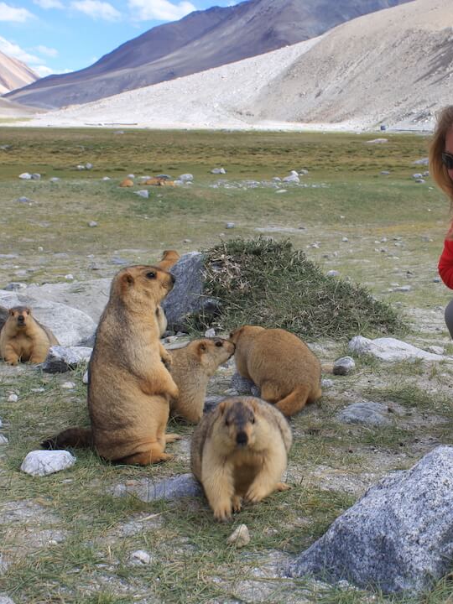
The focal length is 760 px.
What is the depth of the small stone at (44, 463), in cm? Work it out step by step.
Endpoints: (21, 463), (75, 463)
Physical size ≈ 29.8 cm
Apparent size = 75 - 21 = 54 px
Distance from the camera = focal length * physical size / apparent size = 760 * 29.8 / 54 = 419.4 cm
